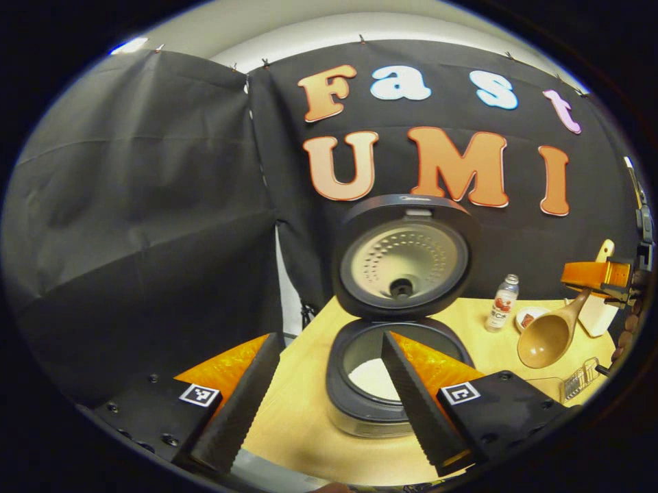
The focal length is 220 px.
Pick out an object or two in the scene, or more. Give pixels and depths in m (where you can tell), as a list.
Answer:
- rice cooker (371, 375): 0.346 m
- spoon (547, 335)
- pale wooden tabletop (304, 405): 0.353 m

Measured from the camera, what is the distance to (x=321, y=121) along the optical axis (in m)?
0.833

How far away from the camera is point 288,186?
106.0 cm

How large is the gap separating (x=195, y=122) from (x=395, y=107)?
30.89 inches

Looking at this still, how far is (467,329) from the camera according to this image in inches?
20.04

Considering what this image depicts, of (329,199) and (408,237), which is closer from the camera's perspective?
(408,237)

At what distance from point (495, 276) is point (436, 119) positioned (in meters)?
0.685

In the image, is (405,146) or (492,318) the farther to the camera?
(405,146)

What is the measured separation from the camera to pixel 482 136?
0.524m

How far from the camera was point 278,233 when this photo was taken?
45.09 inches

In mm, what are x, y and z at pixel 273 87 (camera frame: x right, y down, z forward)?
(-306, -1014, 891)

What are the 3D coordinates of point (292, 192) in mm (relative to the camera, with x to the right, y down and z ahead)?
(-185, -310, 1069)

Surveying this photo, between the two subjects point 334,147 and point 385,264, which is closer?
point 385,264

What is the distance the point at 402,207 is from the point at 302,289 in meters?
1.095

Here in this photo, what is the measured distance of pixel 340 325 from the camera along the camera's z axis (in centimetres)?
66.5

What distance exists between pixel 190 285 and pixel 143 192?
0.391 meters

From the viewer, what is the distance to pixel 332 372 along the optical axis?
0.277 m

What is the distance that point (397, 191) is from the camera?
77.0 centimetres
